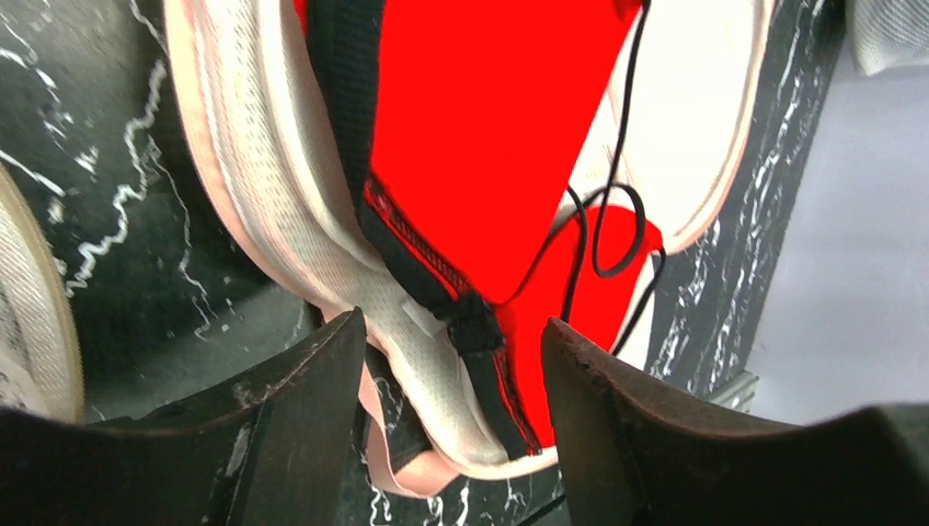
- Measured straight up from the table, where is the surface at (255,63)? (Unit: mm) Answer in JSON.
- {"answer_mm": 29}
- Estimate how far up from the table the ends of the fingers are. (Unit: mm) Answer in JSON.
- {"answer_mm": 53}
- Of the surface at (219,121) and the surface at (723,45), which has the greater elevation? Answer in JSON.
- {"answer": "surface at (219,121)"}
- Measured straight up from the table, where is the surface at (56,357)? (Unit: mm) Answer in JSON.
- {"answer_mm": 20}
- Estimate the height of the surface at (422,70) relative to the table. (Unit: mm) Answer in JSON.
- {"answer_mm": 43}
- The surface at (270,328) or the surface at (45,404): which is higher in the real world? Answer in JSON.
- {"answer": "surface at (45,404)"}
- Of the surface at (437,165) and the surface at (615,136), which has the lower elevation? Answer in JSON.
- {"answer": "surface at (615,136)"}
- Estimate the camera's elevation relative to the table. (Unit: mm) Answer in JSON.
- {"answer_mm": 156}
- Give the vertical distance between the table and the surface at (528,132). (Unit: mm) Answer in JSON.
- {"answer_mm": 44}
